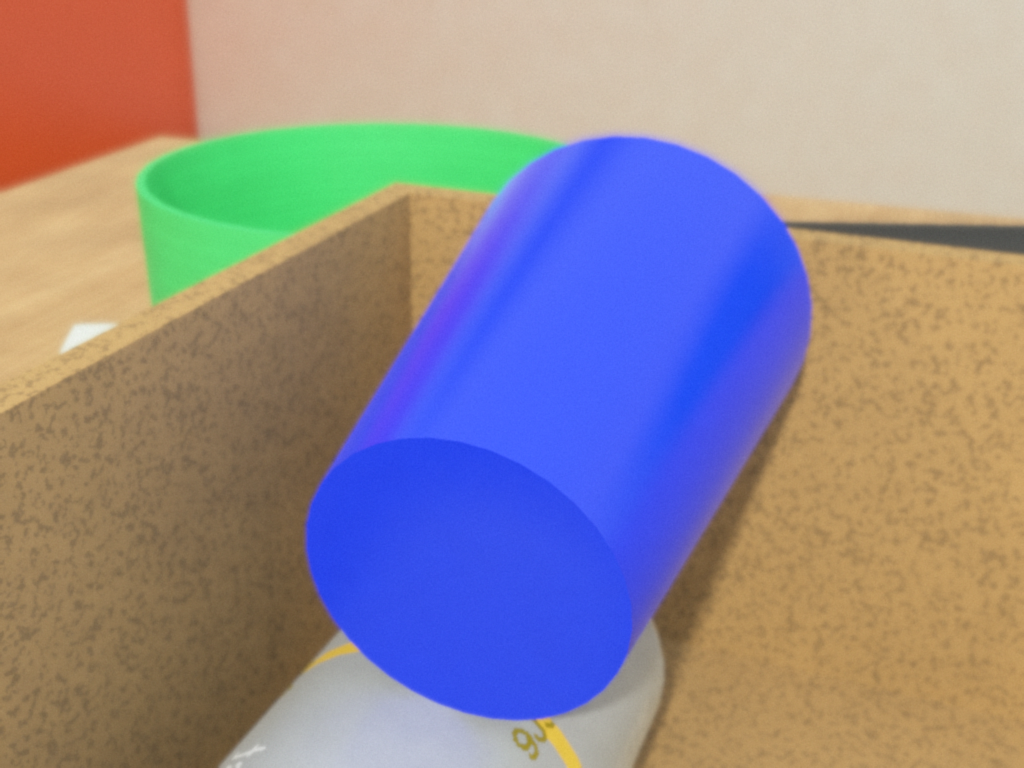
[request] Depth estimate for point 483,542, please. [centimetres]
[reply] roughly 18.6cm
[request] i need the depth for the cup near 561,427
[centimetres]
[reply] roughly 18.4cm
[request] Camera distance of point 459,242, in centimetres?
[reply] roughly 31.4cm
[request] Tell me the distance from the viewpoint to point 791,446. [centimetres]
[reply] roughly 30.2cm
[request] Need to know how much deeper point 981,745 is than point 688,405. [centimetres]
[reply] roughly 9.4cm
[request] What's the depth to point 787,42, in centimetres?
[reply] roughly 342.9cm
